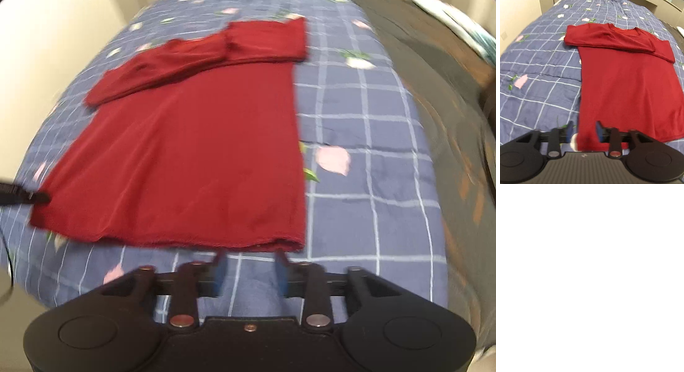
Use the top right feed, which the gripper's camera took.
What's the camera depth reading for the red shirt at (633, 85)? Answer in millimeters. A rough figure will do.
273 millimeters
What's the camera depth reading for the spot at (514, 85)? Answer in millimeters. A rough figure will do.
251 millimeters
Depth reading at the spot at (626, 56)? Answer in millimeters. A rough figure will do.
332 millimeters
What depth does the camera see the blue checked bedspread at (534, 85) at? Answer in millimeters. A rough figure will do.
258 millimeters
how far away is the spot at (663, 98) from the camera in this shot
Answer in millimeters. A rough figure will do.
263 millimeters
How much is the distance from the spot at (592, 77) to the blue checked bedspread at (534, 85)? Answer in millimeters. A rough figure will do.
161 millimeters
